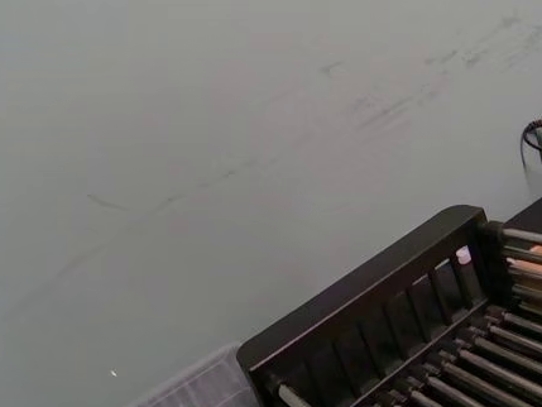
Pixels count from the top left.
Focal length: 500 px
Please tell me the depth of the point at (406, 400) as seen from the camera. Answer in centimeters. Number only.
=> 38.0
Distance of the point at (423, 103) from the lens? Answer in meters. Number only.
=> 0.506
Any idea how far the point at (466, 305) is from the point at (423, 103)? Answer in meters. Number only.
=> 0.203
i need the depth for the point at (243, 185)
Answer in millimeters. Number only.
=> 456
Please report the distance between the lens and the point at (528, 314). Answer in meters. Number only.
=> 0.398
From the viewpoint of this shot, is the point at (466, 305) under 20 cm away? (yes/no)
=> No.
